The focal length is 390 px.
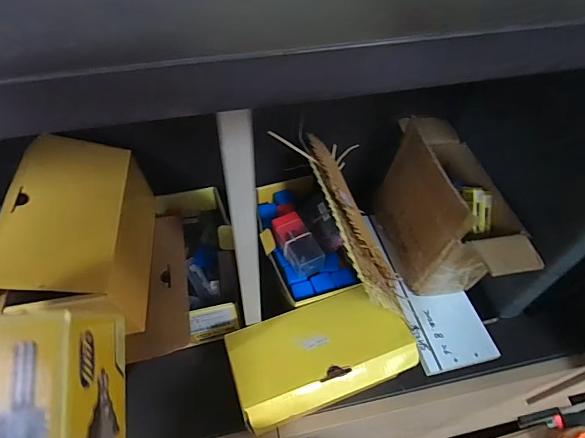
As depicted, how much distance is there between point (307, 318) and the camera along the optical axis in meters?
0.452

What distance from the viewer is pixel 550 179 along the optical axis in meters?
0.458

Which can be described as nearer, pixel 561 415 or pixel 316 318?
pixel 316 318

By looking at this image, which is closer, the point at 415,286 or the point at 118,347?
the point at 118,347

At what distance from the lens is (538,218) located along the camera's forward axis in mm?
476

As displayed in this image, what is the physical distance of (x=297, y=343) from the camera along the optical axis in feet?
1.410

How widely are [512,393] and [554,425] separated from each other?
59.5cm

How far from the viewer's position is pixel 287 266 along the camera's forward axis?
0.516 m

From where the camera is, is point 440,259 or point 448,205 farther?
point 440,259

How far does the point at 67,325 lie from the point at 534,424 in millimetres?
1262

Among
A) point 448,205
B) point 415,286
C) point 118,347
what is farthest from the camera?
point 415,286

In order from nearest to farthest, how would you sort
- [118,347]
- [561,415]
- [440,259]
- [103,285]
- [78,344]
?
[78,344] < [118,347] < [103,285] < [440,259] < [561,415]

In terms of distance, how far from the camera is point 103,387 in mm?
285

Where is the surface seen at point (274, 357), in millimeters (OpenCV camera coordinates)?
(-19, 150, 418)

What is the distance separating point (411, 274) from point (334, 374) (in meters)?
0.192

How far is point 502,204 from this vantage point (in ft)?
1.625

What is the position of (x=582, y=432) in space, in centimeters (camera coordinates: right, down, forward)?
(73.8, 54.3, 97.2)

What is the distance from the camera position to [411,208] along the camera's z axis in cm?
49.8

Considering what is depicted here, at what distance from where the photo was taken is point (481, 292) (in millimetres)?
570

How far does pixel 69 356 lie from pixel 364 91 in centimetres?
23.9

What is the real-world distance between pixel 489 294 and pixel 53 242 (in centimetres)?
55.4

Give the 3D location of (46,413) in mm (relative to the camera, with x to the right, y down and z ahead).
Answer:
(-142, 112, 225)

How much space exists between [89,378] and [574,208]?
48.3 centimetres
